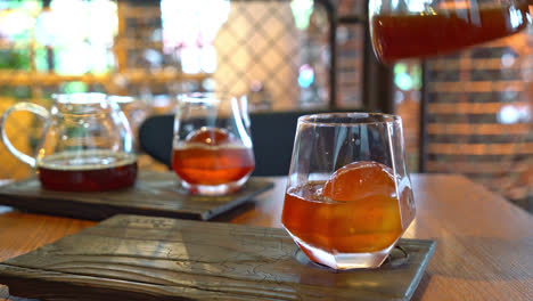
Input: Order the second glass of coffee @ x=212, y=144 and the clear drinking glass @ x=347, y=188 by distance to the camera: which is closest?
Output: clear drinking glass
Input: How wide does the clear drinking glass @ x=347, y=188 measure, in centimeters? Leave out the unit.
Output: 8.7
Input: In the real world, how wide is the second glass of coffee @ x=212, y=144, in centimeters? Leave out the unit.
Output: 7.5
